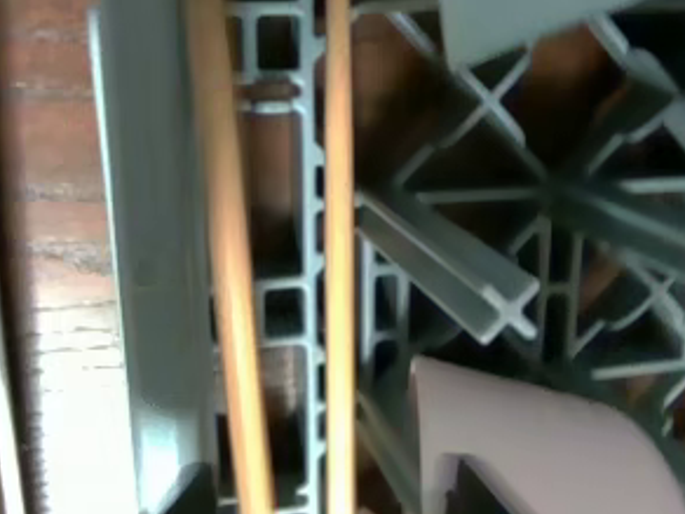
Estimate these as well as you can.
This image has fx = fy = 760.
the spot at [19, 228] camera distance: 7 in
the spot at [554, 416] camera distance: 6 in
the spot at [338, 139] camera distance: 7 in
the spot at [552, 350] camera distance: 9 in
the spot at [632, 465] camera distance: 5 in
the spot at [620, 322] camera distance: 8 in
